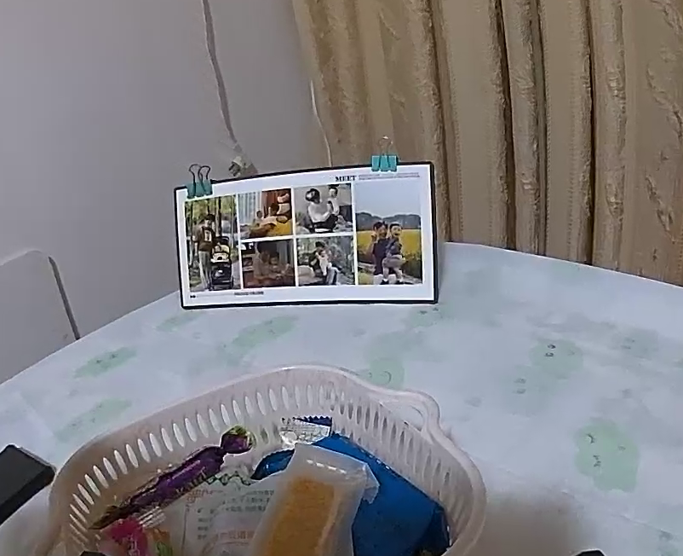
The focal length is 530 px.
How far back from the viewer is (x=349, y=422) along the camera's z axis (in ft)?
0.848

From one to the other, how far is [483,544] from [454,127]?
907mm

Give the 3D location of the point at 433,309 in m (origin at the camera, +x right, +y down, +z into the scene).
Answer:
(0.090, 0.030, 0.505)

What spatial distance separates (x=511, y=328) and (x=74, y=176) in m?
0.858

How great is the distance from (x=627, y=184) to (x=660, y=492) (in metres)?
0.717

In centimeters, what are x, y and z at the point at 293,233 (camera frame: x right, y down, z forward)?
(-5.0, -4.8, 55.4)

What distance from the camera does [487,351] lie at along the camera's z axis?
16.39 inches

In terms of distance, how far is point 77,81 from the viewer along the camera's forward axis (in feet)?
2.936

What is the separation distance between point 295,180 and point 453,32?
23.19 inches

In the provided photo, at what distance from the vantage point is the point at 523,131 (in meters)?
0.912

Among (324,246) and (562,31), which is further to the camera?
(562,31)

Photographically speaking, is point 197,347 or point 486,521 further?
point 197,347

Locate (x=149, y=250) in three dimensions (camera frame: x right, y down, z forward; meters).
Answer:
(-0.402, -0.072, 1.061)

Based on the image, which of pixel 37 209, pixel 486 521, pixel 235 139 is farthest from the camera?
pixel 235 139

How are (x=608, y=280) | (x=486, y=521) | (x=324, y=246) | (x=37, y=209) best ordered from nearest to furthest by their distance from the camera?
(x=486, y=521) < (x=608, y=280) < (x=324, y=246) < (x=37, y=209)

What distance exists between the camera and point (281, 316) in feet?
1.726

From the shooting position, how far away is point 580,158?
831mm

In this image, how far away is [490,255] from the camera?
0.569 m

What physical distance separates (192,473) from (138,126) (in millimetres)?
962

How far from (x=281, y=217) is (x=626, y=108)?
61.5cm

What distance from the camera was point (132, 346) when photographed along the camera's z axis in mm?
507

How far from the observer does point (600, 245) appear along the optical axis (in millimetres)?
853

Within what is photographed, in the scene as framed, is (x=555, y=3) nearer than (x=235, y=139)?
Yes
